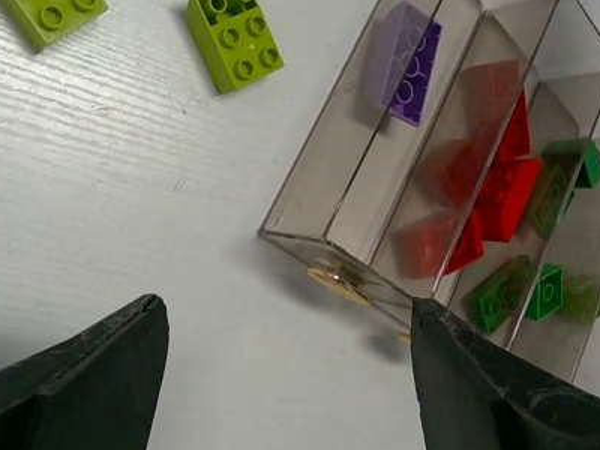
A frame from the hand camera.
How far am I from the bins seen at (335, 171), measured at the fingertips in centimeters? No need to be exact. Answer in a sentence.
Answer:
The fingertips are 16 cm from the bins seen at (335, 171).
